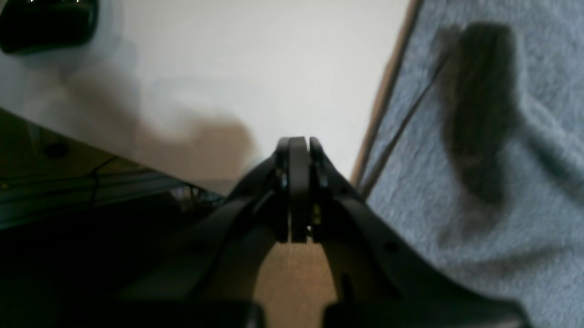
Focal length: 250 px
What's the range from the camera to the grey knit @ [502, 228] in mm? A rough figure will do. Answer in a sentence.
The grey knit @ [502, 228] sits about 141 mm away.
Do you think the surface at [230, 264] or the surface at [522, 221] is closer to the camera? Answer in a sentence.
The closer one is the surface at [230, 264].
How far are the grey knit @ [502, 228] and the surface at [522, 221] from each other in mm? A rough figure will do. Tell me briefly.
Looks like 12 mm.
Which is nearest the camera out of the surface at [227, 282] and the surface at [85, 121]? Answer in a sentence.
That's the surface at [227, 282].
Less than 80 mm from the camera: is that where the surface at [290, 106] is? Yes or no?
no
